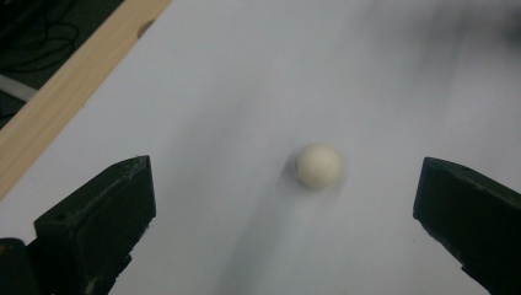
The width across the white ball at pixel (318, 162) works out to 3.8 cm.
